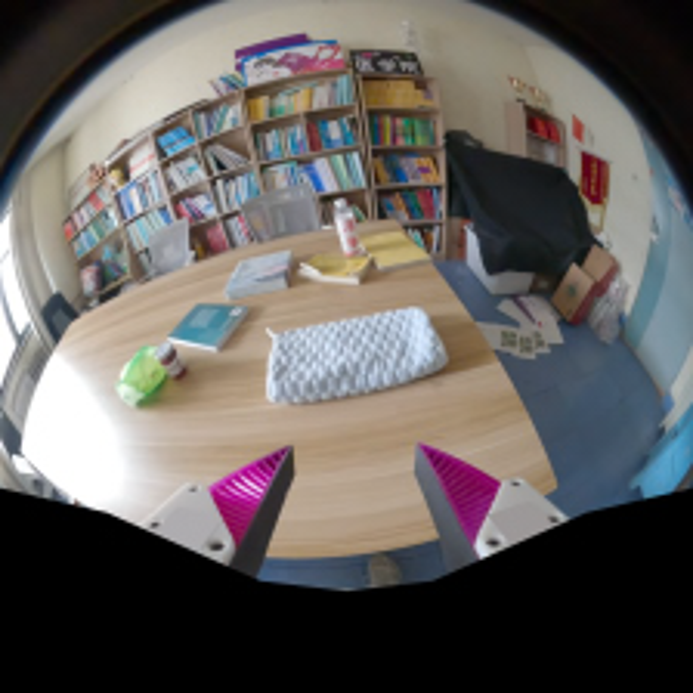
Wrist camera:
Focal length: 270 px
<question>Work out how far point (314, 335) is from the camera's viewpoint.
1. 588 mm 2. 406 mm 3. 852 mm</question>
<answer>1</answer>
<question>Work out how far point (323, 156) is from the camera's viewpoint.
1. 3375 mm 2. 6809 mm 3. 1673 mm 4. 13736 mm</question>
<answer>3</answer>
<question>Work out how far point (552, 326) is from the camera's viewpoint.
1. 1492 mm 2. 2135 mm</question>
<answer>1</answer>
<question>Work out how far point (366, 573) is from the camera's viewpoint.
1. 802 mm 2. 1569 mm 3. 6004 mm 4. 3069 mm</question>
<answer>1</answer>
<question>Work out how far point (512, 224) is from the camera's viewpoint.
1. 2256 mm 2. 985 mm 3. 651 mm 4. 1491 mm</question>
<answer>4</answer>
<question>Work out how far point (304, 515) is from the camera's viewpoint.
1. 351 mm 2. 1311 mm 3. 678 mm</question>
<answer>1</answer>
